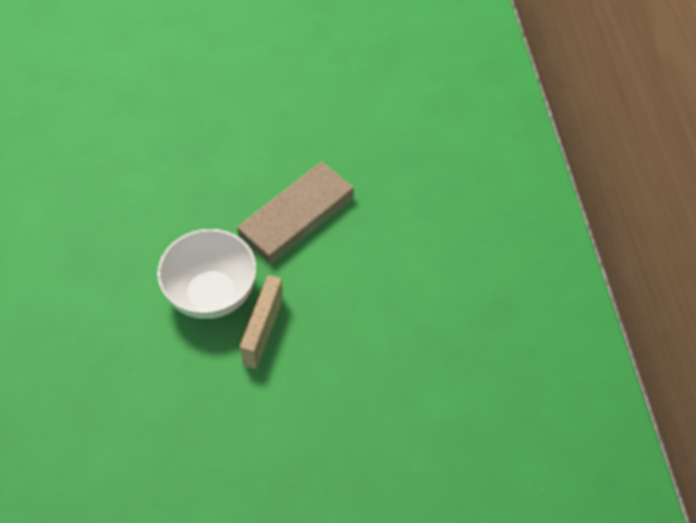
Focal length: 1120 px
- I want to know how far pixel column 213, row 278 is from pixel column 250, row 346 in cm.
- ~9.5 cm.
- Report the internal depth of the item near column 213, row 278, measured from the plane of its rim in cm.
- ~3.4 cm.
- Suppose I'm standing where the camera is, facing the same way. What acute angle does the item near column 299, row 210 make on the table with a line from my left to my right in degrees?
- ~45 degrees.
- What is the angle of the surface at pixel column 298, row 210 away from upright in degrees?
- ~90 degrees.
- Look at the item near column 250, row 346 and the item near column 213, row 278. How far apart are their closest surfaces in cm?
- ~0.9 cm.
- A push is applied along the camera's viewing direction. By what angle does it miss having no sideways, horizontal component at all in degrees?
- ~33 degrees.
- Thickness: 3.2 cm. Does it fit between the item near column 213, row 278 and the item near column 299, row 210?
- No.
